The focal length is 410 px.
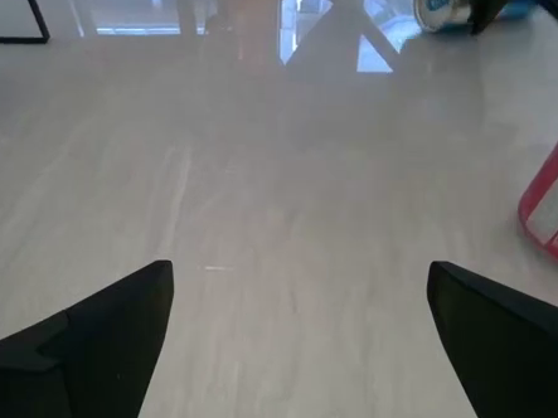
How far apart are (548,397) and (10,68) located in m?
0.432

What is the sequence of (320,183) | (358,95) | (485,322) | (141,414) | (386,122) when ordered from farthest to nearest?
(358,95), (386,122), (320,183), (141,414), (485,322)

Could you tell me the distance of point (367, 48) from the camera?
391 mm

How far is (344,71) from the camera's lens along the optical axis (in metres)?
0.361

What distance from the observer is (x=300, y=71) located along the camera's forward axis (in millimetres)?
360

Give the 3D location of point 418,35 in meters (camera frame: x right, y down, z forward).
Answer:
(0.137, -0.171, 0.413)

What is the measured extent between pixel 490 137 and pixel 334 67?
142 millimetres

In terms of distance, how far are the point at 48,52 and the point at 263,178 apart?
0.271m

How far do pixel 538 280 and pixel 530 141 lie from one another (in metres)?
0.126

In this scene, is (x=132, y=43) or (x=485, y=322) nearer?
(x=485, y=322)

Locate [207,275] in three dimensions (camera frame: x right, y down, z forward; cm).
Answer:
(-3.8, 3.4, 21.0)

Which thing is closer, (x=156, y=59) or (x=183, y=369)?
(x=183, y=369)

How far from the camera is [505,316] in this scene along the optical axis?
0.258 feet

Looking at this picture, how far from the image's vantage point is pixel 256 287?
20.6 centimetres

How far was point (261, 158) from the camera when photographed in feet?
0.906

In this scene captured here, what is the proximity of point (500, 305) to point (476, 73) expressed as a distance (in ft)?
1.118

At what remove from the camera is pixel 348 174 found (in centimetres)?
26.8

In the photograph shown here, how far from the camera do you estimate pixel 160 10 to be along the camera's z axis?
17.56 inches

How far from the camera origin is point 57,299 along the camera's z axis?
0.640 feet

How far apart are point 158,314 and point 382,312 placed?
13.5 centimetres

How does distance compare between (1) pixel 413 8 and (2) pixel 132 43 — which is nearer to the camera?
(2) pixel 132 43

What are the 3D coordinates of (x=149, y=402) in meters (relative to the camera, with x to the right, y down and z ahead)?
(-0.054, 0.081, 0.165)

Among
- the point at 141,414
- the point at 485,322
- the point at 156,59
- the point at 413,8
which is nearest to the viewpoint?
the point at 485,322
